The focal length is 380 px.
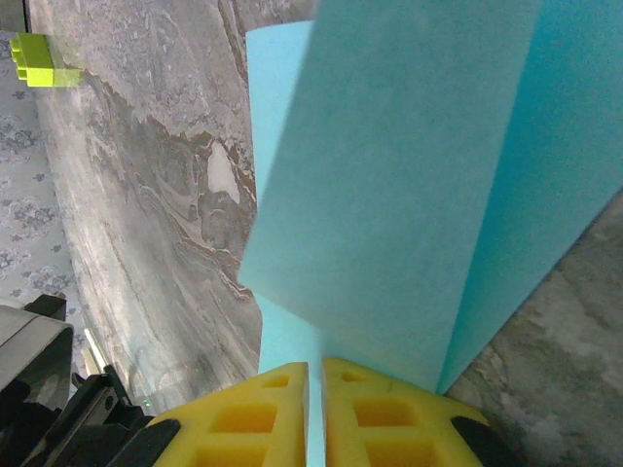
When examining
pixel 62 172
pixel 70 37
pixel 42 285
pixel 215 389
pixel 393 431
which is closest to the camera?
pixel 393 431

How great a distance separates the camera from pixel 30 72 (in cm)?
31.9

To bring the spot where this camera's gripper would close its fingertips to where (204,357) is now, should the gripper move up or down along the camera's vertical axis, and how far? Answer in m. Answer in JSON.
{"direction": "down", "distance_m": 0.023}

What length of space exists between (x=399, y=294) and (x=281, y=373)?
0.032 m

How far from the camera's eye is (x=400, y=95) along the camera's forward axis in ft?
0.204

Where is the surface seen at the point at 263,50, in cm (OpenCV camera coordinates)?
(-1.1, -4.2, 8.6)

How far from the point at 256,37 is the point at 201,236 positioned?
3.25 inches

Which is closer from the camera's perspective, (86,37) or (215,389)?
(215,389)

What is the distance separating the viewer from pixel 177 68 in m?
0.131

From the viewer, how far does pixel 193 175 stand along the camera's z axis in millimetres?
141

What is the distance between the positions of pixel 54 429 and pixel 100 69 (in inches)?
7.11

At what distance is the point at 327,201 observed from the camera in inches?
3.09

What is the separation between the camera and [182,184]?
15.1 cm

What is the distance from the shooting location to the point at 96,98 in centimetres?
23.0

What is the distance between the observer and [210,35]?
0.109 meters

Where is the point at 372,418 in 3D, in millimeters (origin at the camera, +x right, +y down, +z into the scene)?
(11, 35, 71)

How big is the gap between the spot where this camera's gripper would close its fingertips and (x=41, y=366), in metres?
0.087

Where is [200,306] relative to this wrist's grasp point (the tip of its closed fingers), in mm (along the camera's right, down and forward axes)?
(-51, -3, 74)

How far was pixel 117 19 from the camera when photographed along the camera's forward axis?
0.169 meters

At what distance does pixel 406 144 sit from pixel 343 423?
48 millimetres

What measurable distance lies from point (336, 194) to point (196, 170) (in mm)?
78

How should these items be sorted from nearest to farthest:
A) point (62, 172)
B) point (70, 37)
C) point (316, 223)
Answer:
point (316, 223)
point (70, 37)
point (62, 172)

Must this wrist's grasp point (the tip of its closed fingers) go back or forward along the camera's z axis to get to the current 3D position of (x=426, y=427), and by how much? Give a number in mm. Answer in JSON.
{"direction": "back", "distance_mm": 31}

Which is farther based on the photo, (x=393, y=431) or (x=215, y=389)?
(x=215, y=389)

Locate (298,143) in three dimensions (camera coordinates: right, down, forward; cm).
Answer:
(-0.3, -1.9, 8.2)

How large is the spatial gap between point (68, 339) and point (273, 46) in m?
0.116

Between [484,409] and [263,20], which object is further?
[263,20]
